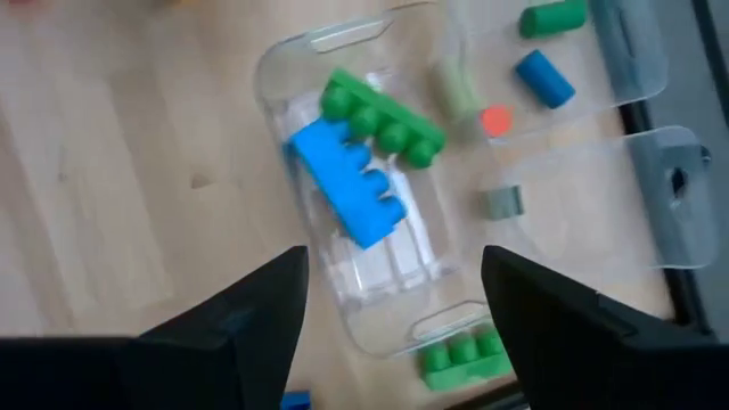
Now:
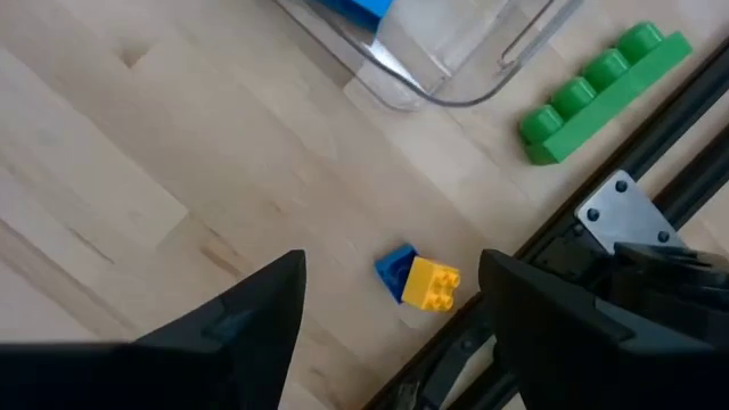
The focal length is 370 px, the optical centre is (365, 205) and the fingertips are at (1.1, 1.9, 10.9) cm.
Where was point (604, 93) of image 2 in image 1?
[480, 361]
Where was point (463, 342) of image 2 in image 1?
out of view
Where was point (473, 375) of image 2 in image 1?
out of view
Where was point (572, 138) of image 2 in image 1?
[447, 380]
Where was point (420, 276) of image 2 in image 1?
out of view
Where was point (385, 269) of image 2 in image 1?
[283, 405]
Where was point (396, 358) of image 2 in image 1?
out of view
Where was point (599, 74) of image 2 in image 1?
[484, 345]
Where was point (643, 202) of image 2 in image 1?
out of view
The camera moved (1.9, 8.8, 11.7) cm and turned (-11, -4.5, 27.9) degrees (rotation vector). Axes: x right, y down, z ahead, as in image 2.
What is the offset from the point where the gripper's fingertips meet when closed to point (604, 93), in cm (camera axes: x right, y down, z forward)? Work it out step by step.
Same point in image 1: (480, 361)
Lens distortion: small
Corrected for the turn = (480, 361) rotated by (11, 4.5, -27.9) degrees = (549, 213)
Disparity in y = 213 − 93 = 120 px
Pixels from centre = 213 − 205 = 8 px
Depth = (focal length × move down − pixels from centre × move ahead) / disparity = (370 × 8.8 − 8 × 11.7) / 120 = (3256 − 93.6) / 120 = 3162.4 / 120 = 26.4 cm
Right of the camera ≈ 17.2 cm
Down from the camera ≈ -8.1 cm
Offset = (right, down, depth) − fingertips = (17.2, -8.1, 26.4) − (1.1, 1.9, 10.9) = (16.1, -10.0, 15.5) cm
Between the fingers? no
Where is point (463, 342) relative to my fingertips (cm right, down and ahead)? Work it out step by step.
Same point in image 1: out of view, so can't triangulate
Depth ≈ 27.9 cm
Right of the camera = (x − centre x) × depth / focal length = (463 − 365) × 27.9 / 370 = 7.4 cm
Down from the camera = (y − centre y) × depth / focal length = (342 − 205) × 27.9 / 370 = 10.3 cm
Offset = (right, down, depth) − fingertips = (7.4, 10.3, 27.9) − (1.1, 1.9, 10.9) = (6.3, 8.4, 17.0) cm
Between the fingers? no
